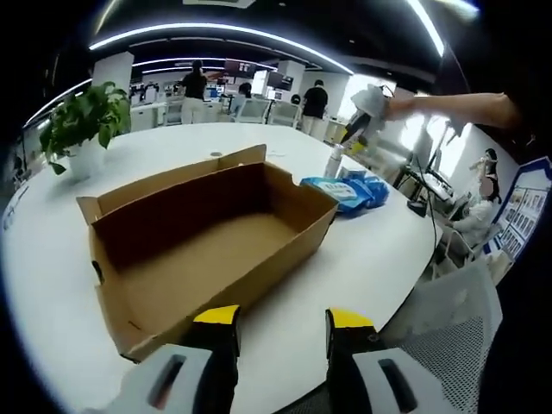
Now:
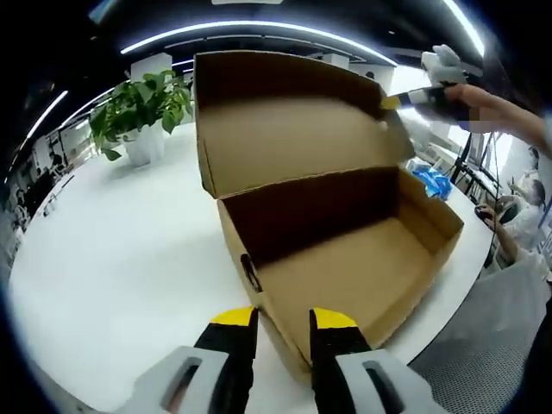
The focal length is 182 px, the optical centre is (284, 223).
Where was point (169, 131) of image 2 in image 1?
[105, 146]
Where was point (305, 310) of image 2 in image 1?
hidden
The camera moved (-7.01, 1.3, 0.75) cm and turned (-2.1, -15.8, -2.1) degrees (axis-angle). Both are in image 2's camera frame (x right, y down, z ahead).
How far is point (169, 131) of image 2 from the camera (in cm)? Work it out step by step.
Match in image 1: (105, 146)
Lens distortion: too large to triangulate
Depth ≈ 36.6 cm
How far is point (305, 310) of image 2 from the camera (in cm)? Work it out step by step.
Match in image 1: hidden, so can't triangulate
Depth ≈ 16.0 cm
